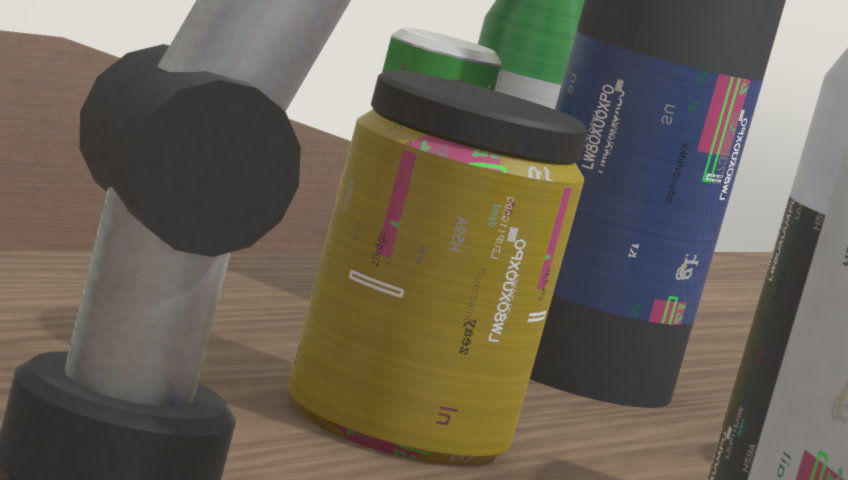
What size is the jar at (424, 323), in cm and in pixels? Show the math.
Physical span ≈ 14.7 cm
Edges: (391, 453), (486, 88)
Span in the image = √((486 - 391)² + (453 - 88)²) = 377 px
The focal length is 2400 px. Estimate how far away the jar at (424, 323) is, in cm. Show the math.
Depth = focal length × physical span / span in the image = 2400 × 14.7 / 377 = 93.6 cm
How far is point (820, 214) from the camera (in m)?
0.674
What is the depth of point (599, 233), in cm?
106.5
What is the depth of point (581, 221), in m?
1.068
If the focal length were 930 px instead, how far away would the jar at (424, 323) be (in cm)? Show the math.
Depth = focal length × physical span / span in the image = 930 × 14.7 / 377 = 36.3 cm
